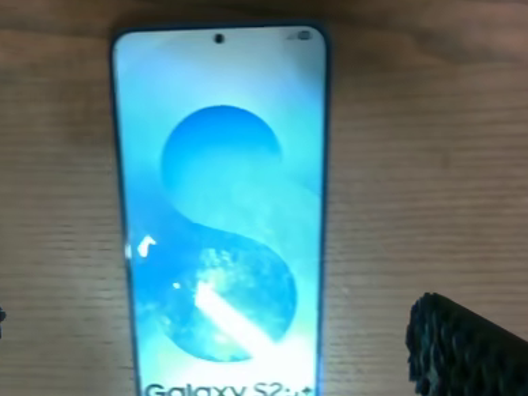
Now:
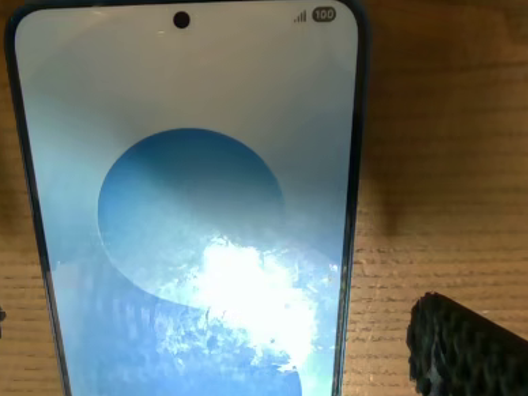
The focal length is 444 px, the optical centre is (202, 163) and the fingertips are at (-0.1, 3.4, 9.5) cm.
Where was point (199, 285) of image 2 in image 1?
[226, 214]
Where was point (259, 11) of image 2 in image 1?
[265, 34]
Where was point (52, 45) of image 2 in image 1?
[140, 54]
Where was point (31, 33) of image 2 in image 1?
[126, 47]
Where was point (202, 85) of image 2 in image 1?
[230, 78]
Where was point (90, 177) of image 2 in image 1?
[157, 139]
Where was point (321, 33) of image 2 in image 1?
[303, 47]
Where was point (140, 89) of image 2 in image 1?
[193, 81]
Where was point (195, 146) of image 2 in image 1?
[225, 116]
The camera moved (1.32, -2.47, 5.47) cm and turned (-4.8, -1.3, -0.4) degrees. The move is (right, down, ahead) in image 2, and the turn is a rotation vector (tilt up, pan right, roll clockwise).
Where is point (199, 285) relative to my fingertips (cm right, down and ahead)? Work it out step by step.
Match in image 1: (226, 214)
Lens distortion: small
Corrected for the turn = (226, 214) rotated by (4.8, 1.3, 0.4) degrees = (236, 177)
Shift in y = 177 - 285 = -108 px
Pixels from centre = 177 - 163 = 14 px
Depth = (focal length * move down - pixels from centre * move ahead) / shift = (444 * (-2.47) - 14 * 5.47) / (-108) = (-1096.68 - 76.58) / (-108) = -1173.26 / (-108) = 10.9 cm
Right of the camera = (x - centre x) * depth / focal length = (199 - 202) * 10.9 / 444 = -0.1 cm
Down from the camera = (y - centre y) * depth / focal length = (285 - 163) * 10.9 / 444 = 3.0 cm
From the fingertips = (right, down, depth) - fingertips = (-0.1, 3.0, 10.9) - (-0.1, 3.4, 9.5) = (0.0, -0.4, 1.4) cm
Would closing now pinch that exact spot? maybe
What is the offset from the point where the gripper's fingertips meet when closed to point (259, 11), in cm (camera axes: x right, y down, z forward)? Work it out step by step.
Match in image 1: (265, 34)
Lens distortion: small, but the parallax is too slight for a reliable depth
Depth by eye ~ 8.8 cm
Right of the camera = (x - centre x) * depth / focal length = (259 - 202) * 8.8 / 444 = 1.1 cm
Down from the camera = (y - centre y) * depth / focal length = (11 - 163) * 8.8 / 444 = -3.0 cm
From the fingertips = (right, down, depth) - fingertips = (1.1, -3.0, 8.8) - (-0.1, 3.4, 9.5) = (1.2, -6.4, -0.7) cm
Would closing now pinch that exact spot? no
